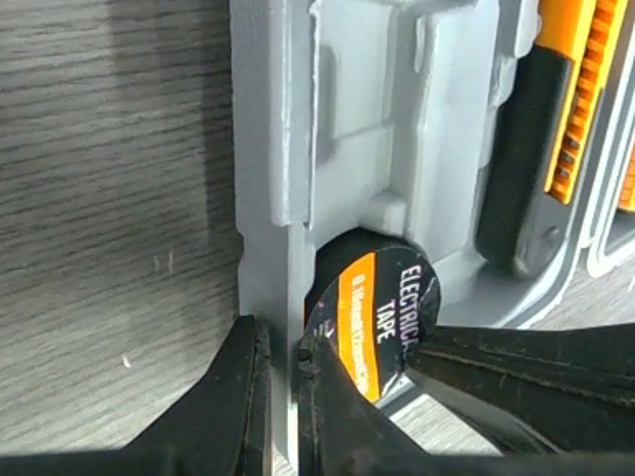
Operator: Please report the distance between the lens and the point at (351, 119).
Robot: around 14.5 cm
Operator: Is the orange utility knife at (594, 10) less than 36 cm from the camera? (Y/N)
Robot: Y
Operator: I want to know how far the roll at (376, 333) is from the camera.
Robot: around 16.5 cm
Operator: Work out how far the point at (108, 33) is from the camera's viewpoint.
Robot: around 11.5 cm
